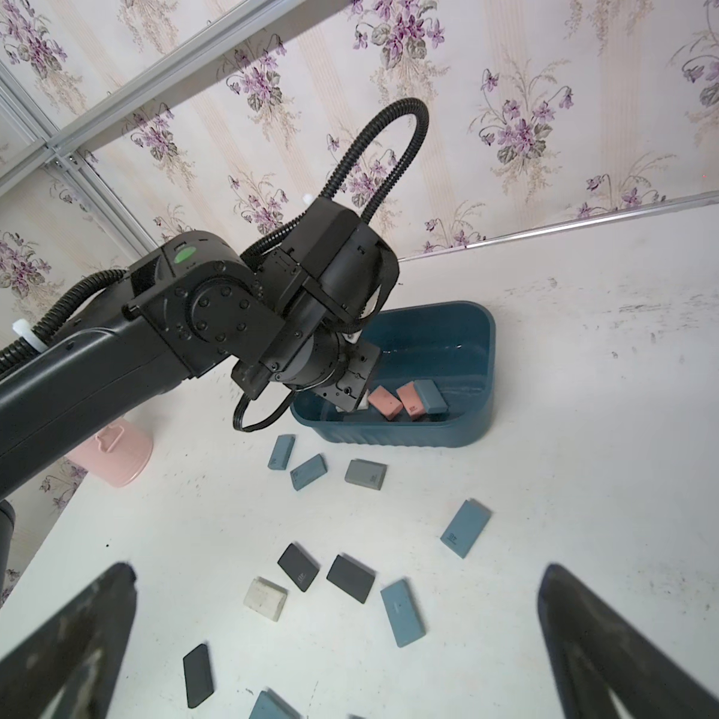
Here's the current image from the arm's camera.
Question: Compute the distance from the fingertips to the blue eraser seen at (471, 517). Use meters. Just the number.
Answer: 0.331

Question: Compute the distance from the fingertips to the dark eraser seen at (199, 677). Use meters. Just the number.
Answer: 0.421

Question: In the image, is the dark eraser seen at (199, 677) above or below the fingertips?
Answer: below

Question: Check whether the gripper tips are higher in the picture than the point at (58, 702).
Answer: yes

